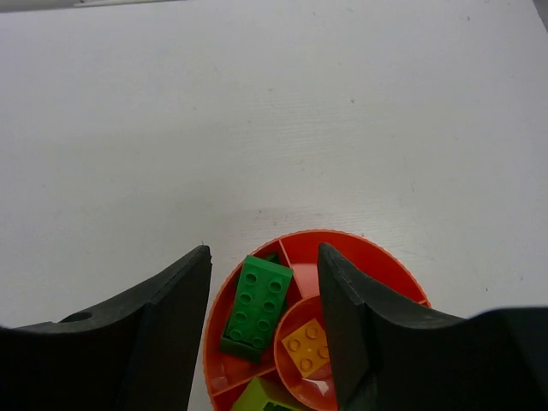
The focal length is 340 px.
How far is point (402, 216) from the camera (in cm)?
33.4
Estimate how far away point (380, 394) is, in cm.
6.6
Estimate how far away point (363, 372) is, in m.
0.07
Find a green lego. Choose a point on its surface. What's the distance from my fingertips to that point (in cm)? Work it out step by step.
Where the fingertips would meet: at (263, 251), depth: about 14.9 cm
Green lego: at (263, 282), depth: about 21.3 cm
Ahead = object depth - fingertip depth = 21.3 - 14.9 = 6.4 cm
Right of the fingertips: about -0.3 cm
Down from the fingertips: about 2.8 cm
Distance = sqrt(ahead^2 + right^2 + down^2) = sqrt(6.4^2 + (-0.3)^2 + 2.8^2) = 7.0 cm
